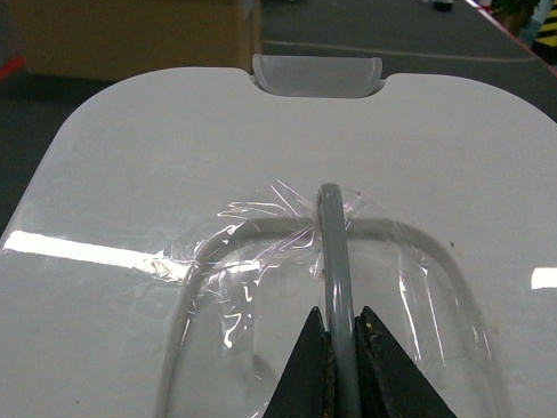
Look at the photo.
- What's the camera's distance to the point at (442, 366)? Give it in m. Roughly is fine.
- It's about 0.12 m away.
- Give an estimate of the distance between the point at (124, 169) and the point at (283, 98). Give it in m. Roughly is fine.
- Looks like 0.07 m.
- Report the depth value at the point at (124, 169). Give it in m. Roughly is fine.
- It's about 0.18 m away.
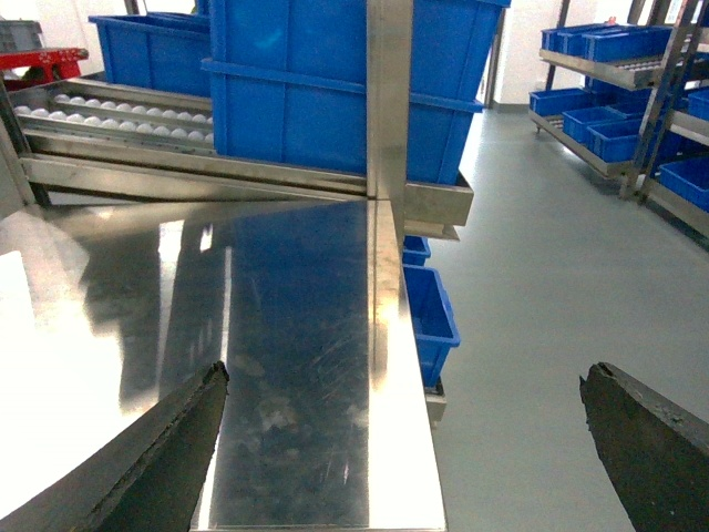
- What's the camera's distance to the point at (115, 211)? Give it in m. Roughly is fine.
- It's about 0.72 m away.
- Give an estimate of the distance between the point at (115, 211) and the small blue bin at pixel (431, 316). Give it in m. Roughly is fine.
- Looks like 0.85 m.
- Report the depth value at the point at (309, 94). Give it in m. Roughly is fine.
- It's about 0.76 m away.
